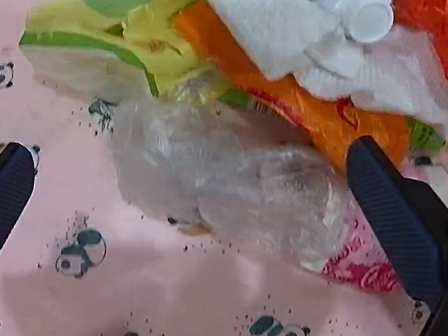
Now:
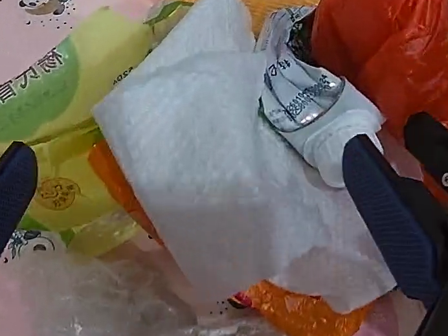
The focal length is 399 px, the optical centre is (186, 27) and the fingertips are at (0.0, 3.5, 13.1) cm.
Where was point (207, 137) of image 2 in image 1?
out of view
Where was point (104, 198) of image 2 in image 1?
[186, 51]
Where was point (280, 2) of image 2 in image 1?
out of view
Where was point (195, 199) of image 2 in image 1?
[257, 2]
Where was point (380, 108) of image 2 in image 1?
out of view
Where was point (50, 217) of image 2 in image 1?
[144, 61]
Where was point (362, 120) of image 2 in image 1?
out of view
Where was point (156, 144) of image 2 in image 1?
out of view
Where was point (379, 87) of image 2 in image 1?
out of view
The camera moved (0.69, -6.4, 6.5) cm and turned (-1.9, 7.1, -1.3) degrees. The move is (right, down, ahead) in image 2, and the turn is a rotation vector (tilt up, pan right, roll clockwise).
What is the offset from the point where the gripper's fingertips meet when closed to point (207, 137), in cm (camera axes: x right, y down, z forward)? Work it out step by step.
In image 1: out of view, so can't triangulate
Depth by eye ≈ 12.6 cm
Right of the camera = (x - centre x) * depth / focal length = (207 - 186) * 12.6 / 399 = 0.7 cm
Down from the camera = (y - centre y) * depth / focal length = (137 - 27) * 12.6 / 399 = 3.5 cm
Offset = (right, down, depth) - fingertips = (0.7, 3.5, 12.6) - (0.0, 3.5, 13.1) = (0.7, 0.0, -0.5) cm
Between the fingers? yes
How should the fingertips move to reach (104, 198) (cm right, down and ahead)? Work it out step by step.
In image 1: (186, 51)
Lens distortion: too large to triangulate
Depth by eye ≈ 14.7 cm
Right of the camera ≈ -3.3 cm
Down from the camera ≈ 6.9 cm
Offset = (right, down, depth) - fingertips = (-3.3, 6.9, 14.7) - (0.0, 3.5, 13.1) = (-3.3, 3.4, 1.6) cm
Between the fingers? no
